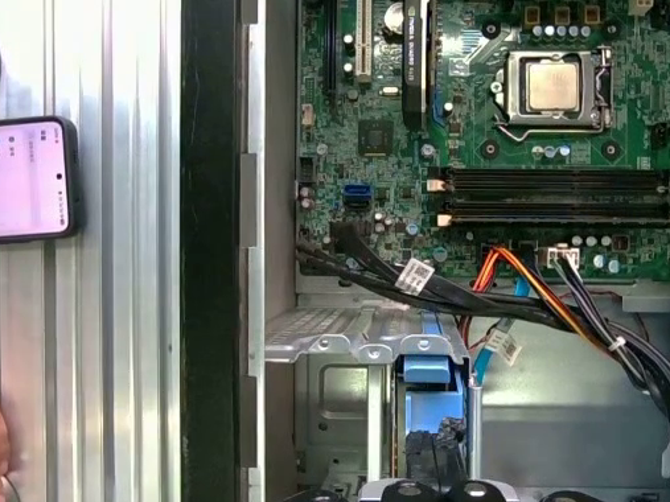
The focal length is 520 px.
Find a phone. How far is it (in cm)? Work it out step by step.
Pixel: (28, 202)
Edges: (24, 119), (29, 239)
Size in the image = sqrt((29 - 24)^2 + (239 - 119)^2) = 120 px
True size: about 7.8 cm
Depth = focal length * true size / size in the image = 520 * 7.8 / 120 = 33.8 cm
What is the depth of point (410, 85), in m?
0.26
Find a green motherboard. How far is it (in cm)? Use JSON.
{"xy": [546, 54], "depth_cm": 31.9}
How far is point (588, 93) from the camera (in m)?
0.32
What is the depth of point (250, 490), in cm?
17.9
